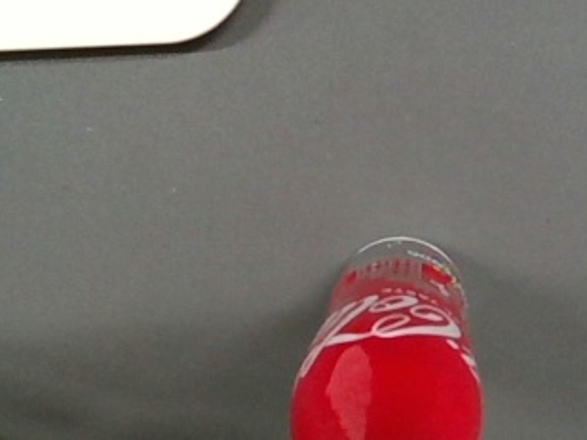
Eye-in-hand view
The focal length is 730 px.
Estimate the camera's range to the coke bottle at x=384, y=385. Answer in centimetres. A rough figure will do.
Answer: 17 centimeters
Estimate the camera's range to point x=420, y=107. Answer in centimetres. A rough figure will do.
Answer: 28 centimeters
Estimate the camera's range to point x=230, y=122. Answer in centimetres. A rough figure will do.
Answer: 29 centimeters
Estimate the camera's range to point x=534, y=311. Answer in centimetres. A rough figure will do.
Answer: 29 centimeters
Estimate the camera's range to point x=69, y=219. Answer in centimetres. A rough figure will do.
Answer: 31 centimeters
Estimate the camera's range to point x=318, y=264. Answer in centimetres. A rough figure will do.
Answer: 30 centimeters
